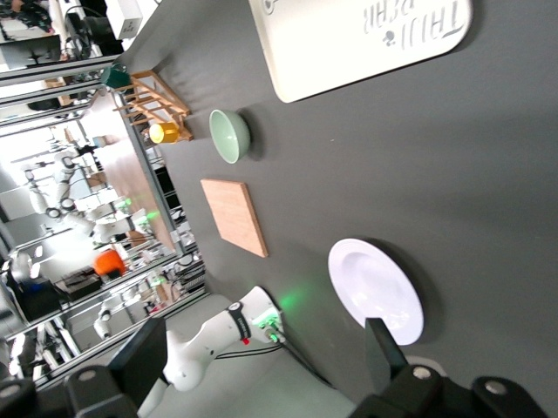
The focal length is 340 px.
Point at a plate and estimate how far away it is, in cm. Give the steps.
Position in the image: (372, 287)
Opposite edges: (332, 248), (419, 335)
Size in pixels = √((419 - 332)² + (335 - 248)²) = 123 px
Physical size ≈ 21.7 cm
Depth = focal length · physical size / size in pixels = 340 · 21.7 / 123 = 60.0 cm
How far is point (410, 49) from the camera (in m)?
0.41
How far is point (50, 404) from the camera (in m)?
0.10
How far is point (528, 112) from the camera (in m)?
0.34
